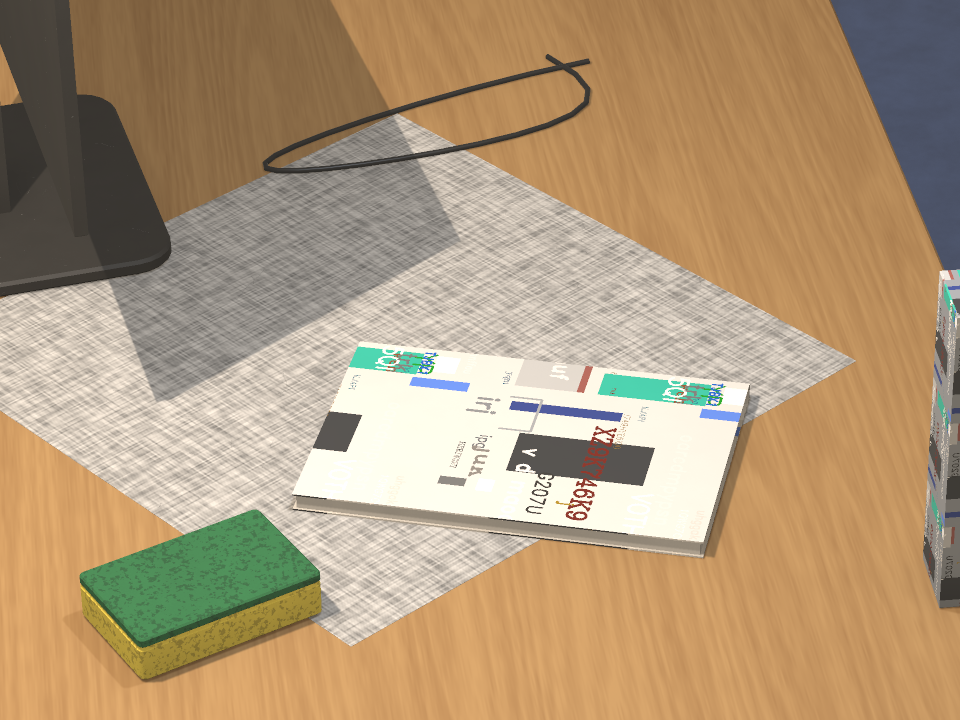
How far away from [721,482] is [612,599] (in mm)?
126

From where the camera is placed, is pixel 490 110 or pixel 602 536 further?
pixel 490 110

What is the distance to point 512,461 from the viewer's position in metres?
2.239

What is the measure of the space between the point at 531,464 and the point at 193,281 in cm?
30.0

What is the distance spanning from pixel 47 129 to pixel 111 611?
308 mm

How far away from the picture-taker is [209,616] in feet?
6.875

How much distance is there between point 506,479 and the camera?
2225mm

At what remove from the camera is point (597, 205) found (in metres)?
2.494

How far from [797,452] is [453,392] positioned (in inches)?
8.07

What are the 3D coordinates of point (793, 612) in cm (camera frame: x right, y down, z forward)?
(17.1, 13.8, 213.6)

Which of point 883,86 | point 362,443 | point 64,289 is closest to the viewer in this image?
point 362,443

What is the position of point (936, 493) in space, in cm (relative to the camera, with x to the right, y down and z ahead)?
(24.7, 7.2, 212.1)

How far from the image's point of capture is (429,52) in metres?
2.663

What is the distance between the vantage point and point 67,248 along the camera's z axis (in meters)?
2.441

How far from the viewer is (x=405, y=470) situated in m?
2.234

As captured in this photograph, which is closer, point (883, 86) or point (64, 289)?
point (64, 289)

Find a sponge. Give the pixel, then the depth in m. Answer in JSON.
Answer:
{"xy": [200, 593], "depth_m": 2.111}

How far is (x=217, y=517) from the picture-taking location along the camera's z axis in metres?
2.217
